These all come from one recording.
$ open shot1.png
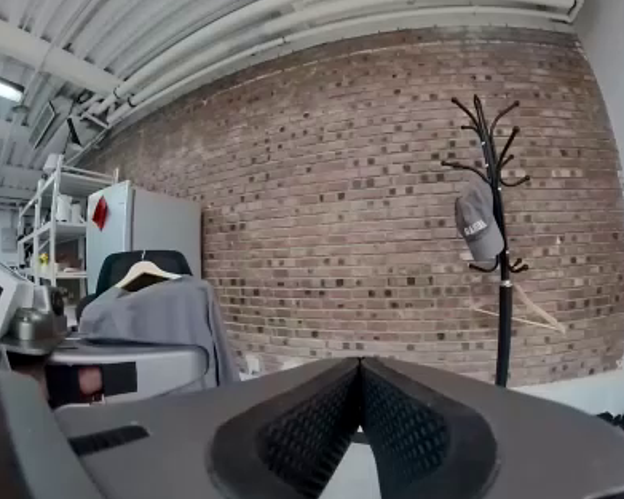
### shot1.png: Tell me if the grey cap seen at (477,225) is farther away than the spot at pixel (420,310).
no

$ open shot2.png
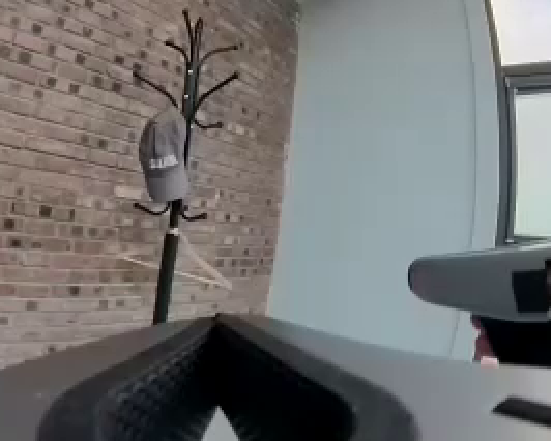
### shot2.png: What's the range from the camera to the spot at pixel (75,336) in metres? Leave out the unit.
1.10

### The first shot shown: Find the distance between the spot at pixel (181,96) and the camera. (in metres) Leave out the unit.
1.93

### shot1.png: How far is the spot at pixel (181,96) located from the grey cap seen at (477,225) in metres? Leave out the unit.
2.54

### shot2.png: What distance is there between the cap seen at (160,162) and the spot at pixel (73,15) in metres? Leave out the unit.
0.75

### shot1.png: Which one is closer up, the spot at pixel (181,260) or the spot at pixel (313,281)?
spot at pixel (181,260)

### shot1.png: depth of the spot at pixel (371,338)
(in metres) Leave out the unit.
1.26

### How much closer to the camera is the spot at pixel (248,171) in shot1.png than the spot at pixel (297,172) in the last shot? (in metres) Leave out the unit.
0.41

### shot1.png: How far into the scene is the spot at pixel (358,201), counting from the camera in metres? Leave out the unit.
1.29

